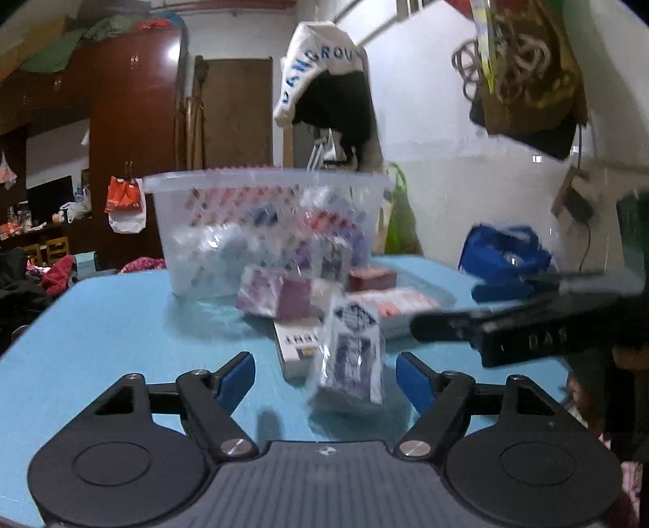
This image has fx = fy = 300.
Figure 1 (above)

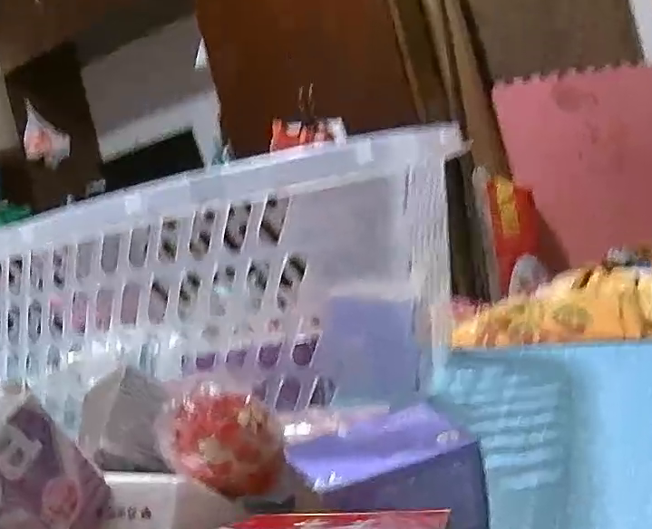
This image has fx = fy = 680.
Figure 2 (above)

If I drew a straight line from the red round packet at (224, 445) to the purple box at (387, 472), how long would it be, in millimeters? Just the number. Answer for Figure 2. 53
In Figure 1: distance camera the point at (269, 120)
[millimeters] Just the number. 2598
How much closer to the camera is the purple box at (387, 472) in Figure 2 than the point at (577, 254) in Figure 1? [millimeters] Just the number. 323
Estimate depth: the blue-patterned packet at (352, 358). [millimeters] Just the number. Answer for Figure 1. 151
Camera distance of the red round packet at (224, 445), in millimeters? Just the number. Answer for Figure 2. 203
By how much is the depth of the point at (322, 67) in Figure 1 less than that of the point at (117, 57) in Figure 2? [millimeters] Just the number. 2257
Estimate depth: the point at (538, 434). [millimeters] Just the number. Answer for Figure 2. 266
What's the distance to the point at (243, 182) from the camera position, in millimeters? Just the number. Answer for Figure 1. 261
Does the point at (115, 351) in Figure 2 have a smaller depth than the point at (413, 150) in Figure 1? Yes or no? Yes.
